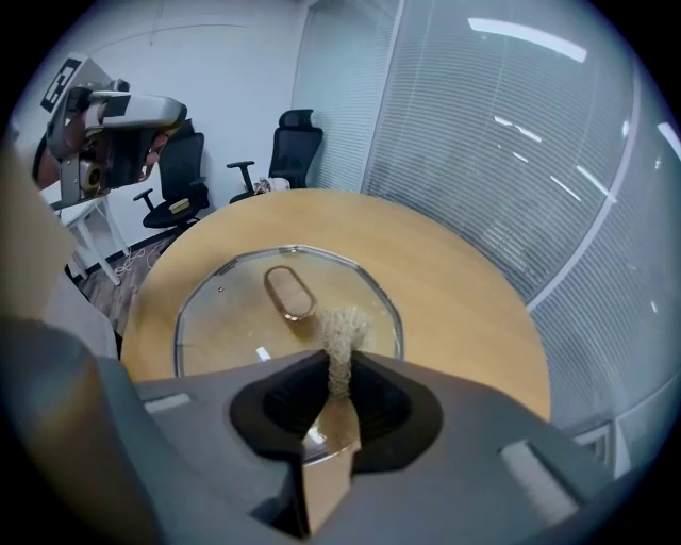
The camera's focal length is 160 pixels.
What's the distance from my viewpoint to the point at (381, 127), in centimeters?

About 70.4 cm from the camera.

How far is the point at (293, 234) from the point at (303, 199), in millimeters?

Approximately 239 mm.

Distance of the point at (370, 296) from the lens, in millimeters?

Looks like 258 mm.

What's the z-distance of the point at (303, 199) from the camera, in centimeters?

Its depth is about 52.2 cm.

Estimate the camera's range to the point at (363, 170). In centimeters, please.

It's 88.9 cm away.

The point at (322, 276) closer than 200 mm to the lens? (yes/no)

No.

